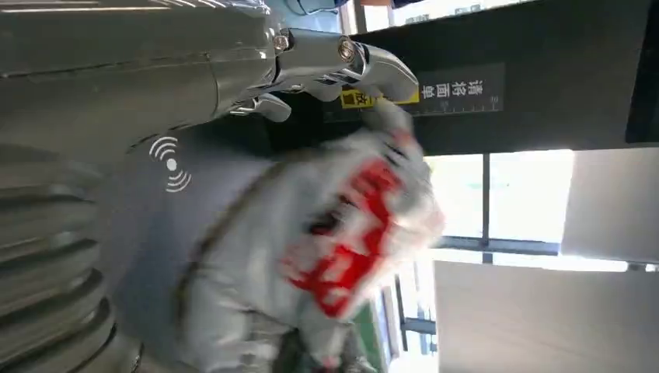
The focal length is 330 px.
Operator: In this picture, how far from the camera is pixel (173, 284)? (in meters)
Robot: 0.345 meters
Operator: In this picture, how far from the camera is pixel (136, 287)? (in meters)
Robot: 0.303 meters
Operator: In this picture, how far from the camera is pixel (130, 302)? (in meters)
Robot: 0.297 meters
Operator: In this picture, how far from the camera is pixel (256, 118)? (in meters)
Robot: 0.511 meters
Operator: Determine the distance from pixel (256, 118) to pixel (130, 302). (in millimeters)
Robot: 306 millimeters
